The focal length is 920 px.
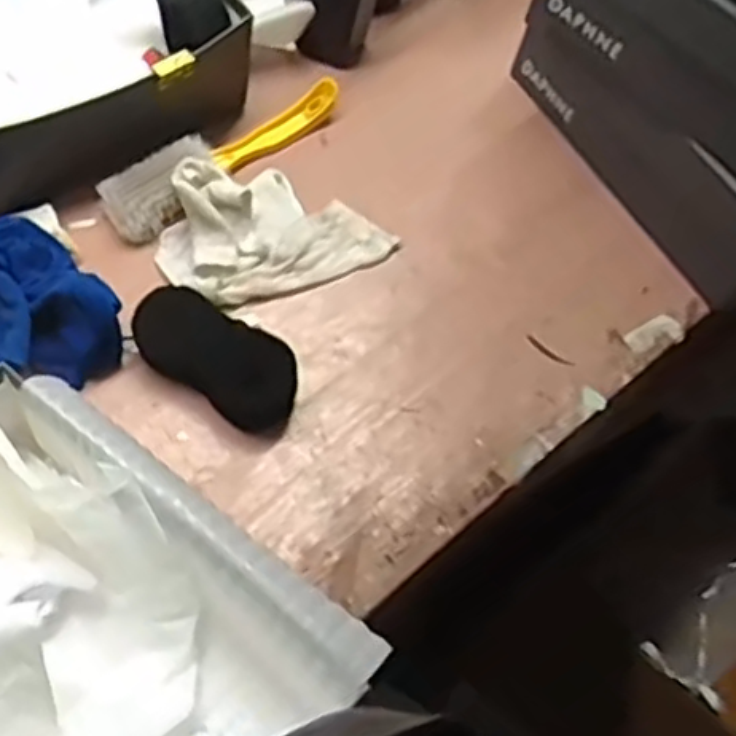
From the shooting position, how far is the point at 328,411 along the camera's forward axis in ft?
2.238

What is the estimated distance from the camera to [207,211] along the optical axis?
2.337 ft

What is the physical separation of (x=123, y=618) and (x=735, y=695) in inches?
29.31

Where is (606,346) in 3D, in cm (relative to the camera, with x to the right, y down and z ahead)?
(16.8, -1.4, 75.0)

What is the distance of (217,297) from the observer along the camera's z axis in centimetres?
69.7

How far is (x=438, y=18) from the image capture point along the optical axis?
90.5 cm

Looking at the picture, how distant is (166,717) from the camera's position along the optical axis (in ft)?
1.617

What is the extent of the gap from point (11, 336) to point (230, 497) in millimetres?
200

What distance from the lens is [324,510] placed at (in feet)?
2.081

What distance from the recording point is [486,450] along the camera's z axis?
2.254 ft

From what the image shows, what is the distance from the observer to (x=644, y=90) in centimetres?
74.5

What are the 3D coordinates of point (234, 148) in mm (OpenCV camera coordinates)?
(-120, -188, 795)

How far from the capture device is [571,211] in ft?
2.773

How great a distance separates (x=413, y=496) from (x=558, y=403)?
0.458 ft

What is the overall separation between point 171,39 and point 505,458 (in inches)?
17.66

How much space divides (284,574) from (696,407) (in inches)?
25.84

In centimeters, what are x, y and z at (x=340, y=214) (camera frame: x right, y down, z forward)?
(-3.0, -12.4, 77.0)
